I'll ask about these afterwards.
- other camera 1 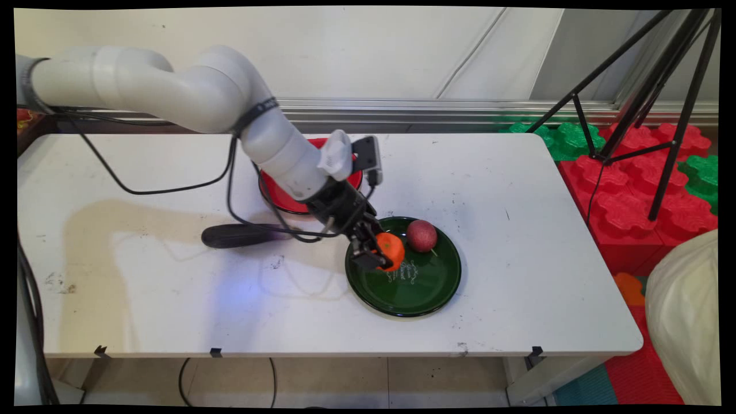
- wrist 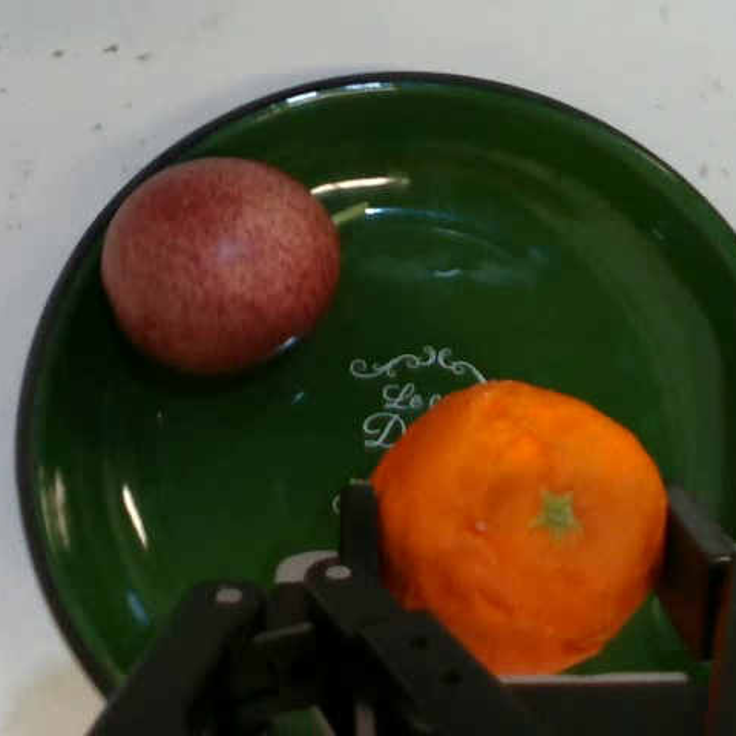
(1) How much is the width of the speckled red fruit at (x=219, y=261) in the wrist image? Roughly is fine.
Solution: 7 centimeters
